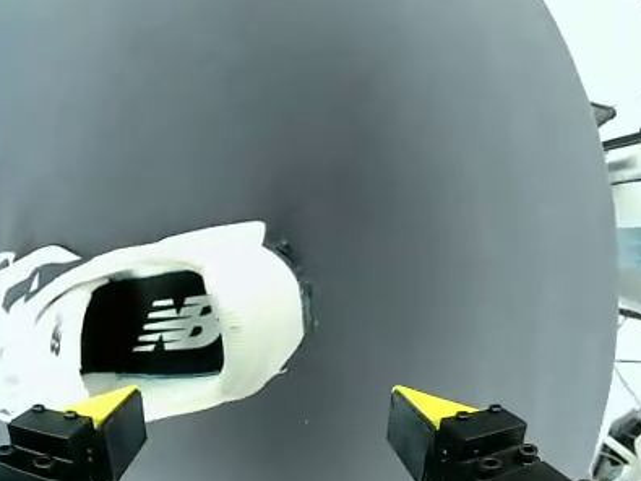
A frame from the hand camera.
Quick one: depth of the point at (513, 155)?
24.4cm

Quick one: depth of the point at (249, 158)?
21.6cm

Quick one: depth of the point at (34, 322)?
11.7cm

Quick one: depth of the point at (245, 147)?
21.6cm

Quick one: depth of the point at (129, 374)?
16.0cm

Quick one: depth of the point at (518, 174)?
24.4cm

